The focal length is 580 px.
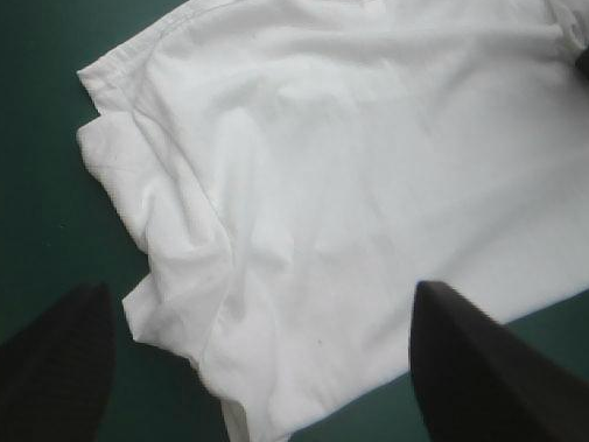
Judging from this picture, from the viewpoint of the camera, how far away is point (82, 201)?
370 millimetres

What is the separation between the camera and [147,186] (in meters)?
0.36

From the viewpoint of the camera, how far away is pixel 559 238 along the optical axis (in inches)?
15.76

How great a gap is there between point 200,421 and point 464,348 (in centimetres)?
29.3

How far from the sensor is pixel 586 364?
1.280ft

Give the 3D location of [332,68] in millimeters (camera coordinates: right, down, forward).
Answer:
(27, -107, 399)

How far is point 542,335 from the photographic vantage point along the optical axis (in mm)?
390

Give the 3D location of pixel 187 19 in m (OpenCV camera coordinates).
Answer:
(-0.075, -0.142, 0.392)

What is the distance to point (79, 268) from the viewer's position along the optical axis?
36.4 centimetres

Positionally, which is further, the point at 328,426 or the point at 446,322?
the point at 328,426

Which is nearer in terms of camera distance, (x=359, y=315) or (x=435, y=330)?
(x=435, y=330)

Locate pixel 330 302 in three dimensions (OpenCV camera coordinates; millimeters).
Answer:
(23, 51, 372)

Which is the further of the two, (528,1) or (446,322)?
(528,1)

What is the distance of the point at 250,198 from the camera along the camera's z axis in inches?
14.60

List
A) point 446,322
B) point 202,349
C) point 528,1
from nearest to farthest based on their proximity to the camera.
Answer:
point 446,322, point 202,349, point 528,1

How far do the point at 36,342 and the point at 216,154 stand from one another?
28.4 centimetres

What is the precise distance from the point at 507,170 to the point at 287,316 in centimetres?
18.1

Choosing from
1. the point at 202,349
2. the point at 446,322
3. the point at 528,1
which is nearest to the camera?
the point at 446,322

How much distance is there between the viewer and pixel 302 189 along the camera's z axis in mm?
381

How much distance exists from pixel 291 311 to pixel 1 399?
29.5cm

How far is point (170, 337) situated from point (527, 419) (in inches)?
11.23

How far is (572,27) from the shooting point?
1.402ft

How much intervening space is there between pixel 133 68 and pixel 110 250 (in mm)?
126
